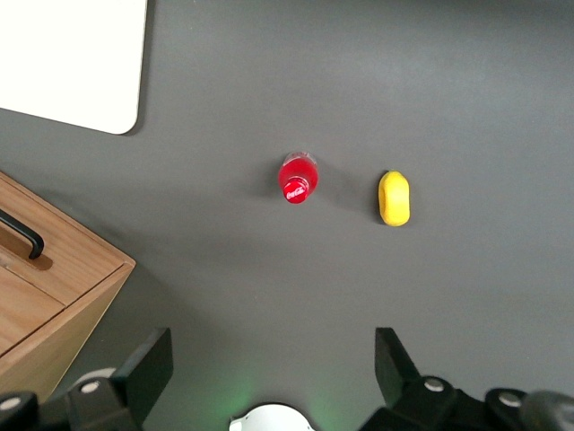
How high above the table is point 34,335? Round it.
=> 22 centimetres
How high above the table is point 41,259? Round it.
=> 12 centimetres
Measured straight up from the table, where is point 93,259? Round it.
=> 6 centimetres
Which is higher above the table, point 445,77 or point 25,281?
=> point 25,281
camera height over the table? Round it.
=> 55 centimetres
